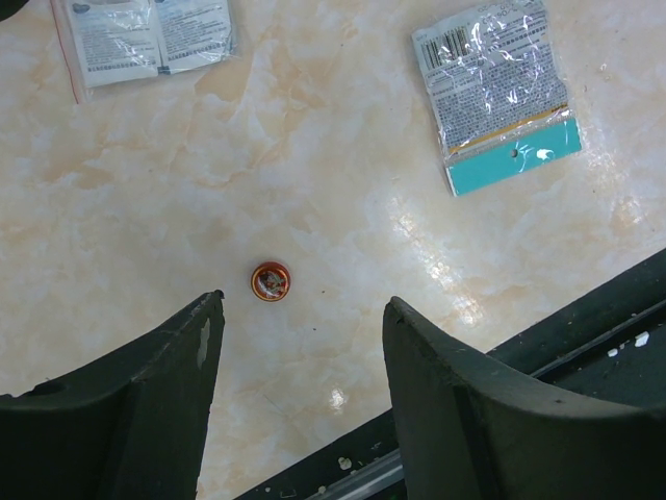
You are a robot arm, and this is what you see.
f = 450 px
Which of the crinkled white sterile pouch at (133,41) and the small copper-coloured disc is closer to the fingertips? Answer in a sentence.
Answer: It's the small copper-coloured disc that's closer.
